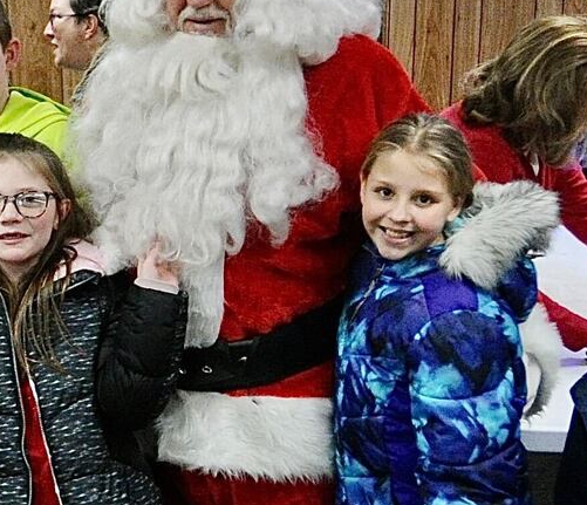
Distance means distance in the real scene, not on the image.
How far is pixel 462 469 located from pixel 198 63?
681 mm

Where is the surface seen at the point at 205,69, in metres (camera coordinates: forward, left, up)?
(1.56, 0.13, 0.26)

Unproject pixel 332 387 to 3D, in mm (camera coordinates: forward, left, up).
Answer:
(1568, -57, -200)

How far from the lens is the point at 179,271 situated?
1.52m

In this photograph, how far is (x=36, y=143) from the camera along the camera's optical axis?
1.54m

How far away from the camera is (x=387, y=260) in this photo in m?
1.47

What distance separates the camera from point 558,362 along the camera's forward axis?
1602 millimetres

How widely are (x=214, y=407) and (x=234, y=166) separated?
349mm

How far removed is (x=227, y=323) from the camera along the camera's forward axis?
1561 mm

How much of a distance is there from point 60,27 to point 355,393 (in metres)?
1.40

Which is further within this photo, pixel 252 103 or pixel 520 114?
pixel 520 114

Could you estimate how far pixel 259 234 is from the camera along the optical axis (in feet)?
5.14

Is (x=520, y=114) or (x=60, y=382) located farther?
(x=520, y=114)

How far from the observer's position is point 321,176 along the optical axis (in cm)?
155

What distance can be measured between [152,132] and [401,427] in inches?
22.2

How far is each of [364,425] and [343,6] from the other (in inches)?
24.5

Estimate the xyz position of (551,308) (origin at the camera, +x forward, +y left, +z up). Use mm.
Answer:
(1955, -465, -104)

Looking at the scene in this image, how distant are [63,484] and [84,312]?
244 millimetres

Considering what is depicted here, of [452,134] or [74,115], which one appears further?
[74,115]

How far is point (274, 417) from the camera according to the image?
60.1 inches

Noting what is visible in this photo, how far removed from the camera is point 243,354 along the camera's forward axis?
1.55 meters
